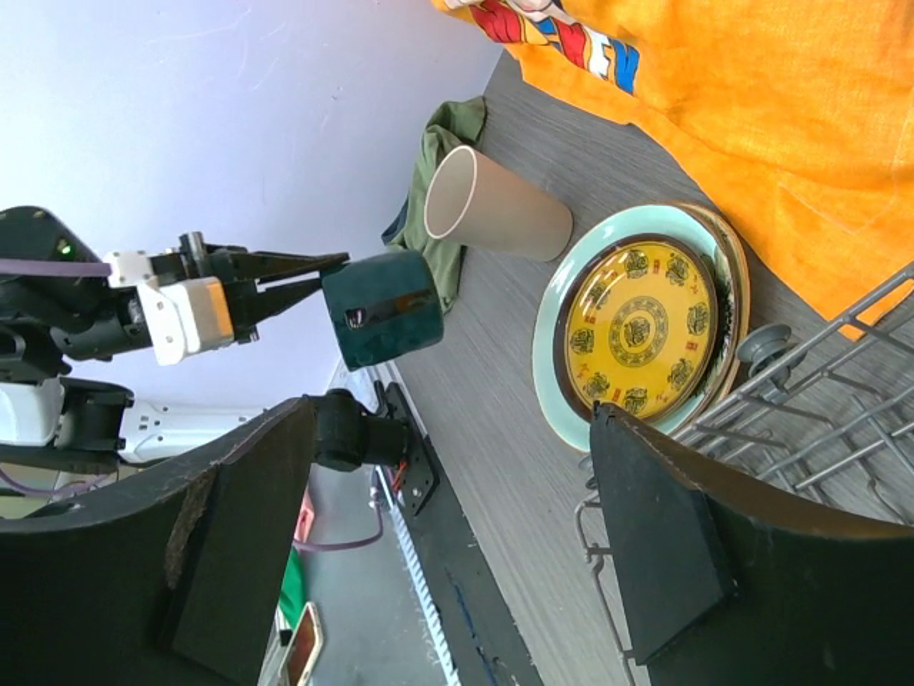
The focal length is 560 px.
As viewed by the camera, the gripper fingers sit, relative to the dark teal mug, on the right.
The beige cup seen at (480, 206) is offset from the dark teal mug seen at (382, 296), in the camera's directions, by 77 millimeters to the right, 82 millimeters up and 57 millimeters forward.
